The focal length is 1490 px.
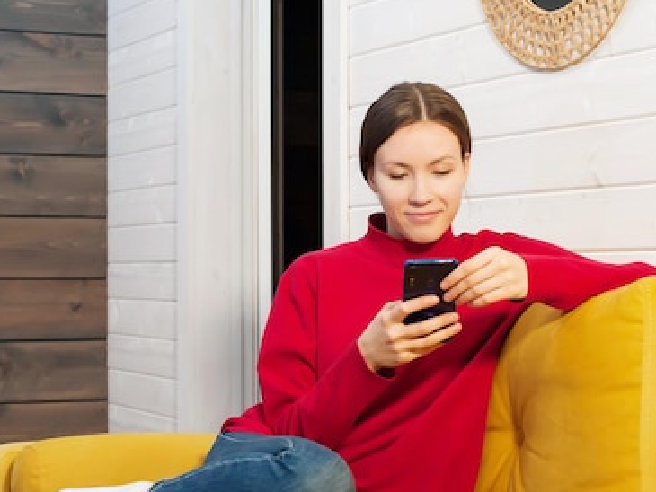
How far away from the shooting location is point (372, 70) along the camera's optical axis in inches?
128

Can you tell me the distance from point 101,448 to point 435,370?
670mm

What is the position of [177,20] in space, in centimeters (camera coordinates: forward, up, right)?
(414, 63, -42)

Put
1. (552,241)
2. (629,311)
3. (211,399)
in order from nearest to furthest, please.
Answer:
(629,311) < (552,241) < (211,399)

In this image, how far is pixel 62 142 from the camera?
4.59 m

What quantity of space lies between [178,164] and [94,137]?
0.63 m

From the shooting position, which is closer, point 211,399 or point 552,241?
point 552,241

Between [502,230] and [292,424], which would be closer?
[292,424]

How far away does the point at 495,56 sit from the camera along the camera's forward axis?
2848mm

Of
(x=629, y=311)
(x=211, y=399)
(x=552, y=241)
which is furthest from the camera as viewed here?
(x=211, y=399)

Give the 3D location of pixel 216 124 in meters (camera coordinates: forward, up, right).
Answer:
(4.07, 0.33, -0.30)

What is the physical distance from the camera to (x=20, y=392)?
452 centimetres

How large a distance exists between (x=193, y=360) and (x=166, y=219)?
17.4 inches

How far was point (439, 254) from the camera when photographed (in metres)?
2.35

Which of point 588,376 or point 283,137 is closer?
point 588,376

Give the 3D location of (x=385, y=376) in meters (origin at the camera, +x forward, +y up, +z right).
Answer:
(2.18, -0.19, 0.08)

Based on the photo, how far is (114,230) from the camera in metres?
4.59

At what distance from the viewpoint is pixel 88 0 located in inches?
183

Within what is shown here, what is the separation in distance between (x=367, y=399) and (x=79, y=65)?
270cm

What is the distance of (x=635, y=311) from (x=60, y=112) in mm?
2859

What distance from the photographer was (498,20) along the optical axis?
9.24 ft

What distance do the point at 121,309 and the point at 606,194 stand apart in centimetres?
227

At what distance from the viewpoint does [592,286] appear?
2.18 meters
